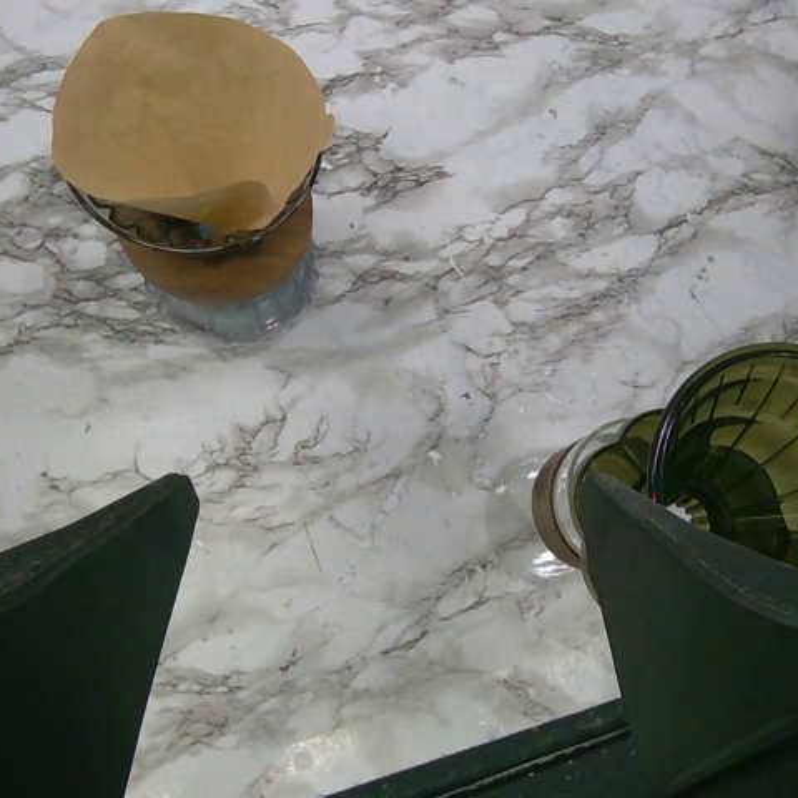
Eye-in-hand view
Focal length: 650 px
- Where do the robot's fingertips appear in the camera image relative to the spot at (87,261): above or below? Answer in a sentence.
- In the camera image, the robot's fingertips are below the spot at (87,261).
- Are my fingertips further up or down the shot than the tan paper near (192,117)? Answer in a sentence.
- The fingertips are further down in the shot.
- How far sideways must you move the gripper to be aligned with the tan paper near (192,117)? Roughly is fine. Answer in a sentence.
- The lateral move that lines the hand up with the tan paper near (192,117) is 10 centimeters left.
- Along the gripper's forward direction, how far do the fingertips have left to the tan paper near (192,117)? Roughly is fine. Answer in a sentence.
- Projected onto the approach axis, the distance from the fingertips to the tan paper near (192,117) comes to 21 centimeters.
